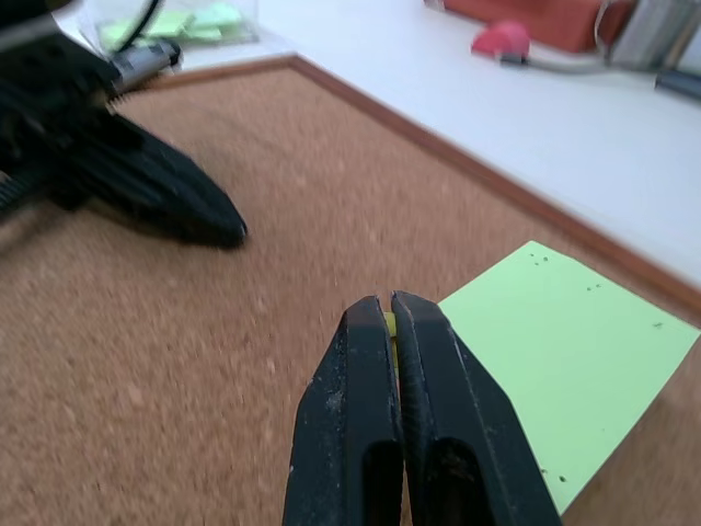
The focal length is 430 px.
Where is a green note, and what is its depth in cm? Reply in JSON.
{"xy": [581, 353], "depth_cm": 13.0}
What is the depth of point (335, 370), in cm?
7.2
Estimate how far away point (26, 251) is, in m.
0.17
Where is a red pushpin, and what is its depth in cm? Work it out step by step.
Position in the image: (505, 37)
Edges: (476, 37), (529, 39)
Size in pixels = √((529 - 476)² + (39 - 37)²) = 53 px
Actual size ≈ 5.3 cm
Distance = focal length · actual size / size in pixels = 430 · 5.3 / 53 = 43.0 cm
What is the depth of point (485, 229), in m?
0.20
